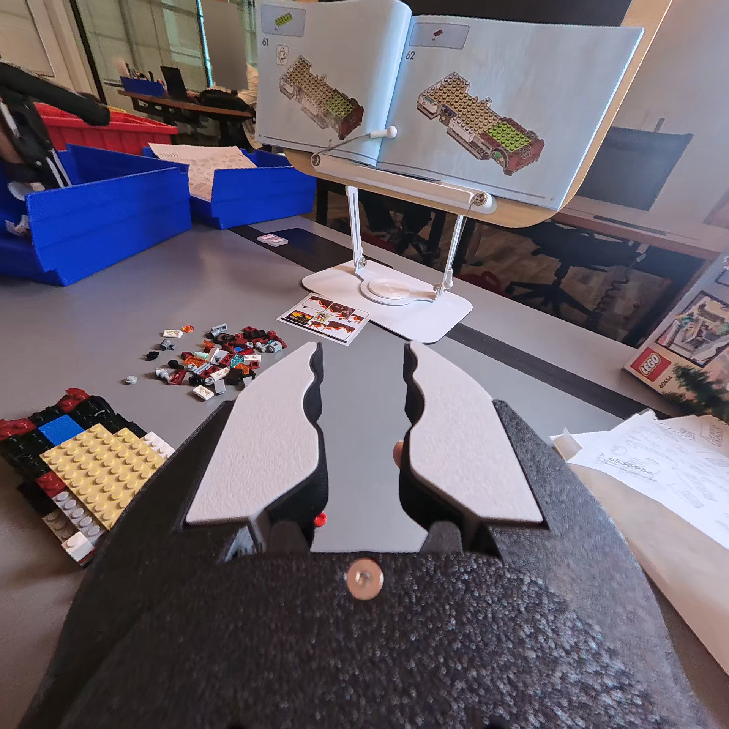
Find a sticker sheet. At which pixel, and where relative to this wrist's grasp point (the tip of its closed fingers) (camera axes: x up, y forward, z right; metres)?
[323, 317], offset (0.051, 0.245, -0.052)

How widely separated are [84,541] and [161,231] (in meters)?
0.492

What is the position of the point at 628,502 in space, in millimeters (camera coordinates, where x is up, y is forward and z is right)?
(-87, 192, 166)

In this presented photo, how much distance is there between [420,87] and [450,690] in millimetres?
401

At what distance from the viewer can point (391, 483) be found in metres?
0.224

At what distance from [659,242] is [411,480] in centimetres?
158.2

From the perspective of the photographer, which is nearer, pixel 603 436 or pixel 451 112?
pixel 603 436

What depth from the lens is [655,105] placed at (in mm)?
3425

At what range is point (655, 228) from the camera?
1.257 m

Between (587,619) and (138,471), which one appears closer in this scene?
(587,619)

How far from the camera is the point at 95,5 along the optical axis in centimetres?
428.9

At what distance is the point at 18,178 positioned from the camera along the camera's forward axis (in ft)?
1.305

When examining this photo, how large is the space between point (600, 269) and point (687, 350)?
1948 mm

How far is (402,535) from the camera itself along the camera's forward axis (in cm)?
19.6

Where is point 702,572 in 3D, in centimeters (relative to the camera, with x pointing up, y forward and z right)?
(-11.5, 16.9, 18.7)

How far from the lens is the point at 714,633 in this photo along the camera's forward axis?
0.167 metres

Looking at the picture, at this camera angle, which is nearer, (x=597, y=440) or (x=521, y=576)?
(x=521, y=576)

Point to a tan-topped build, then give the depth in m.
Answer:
(82,465), 0.183 m

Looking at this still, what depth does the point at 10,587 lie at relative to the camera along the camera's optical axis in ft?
0.499
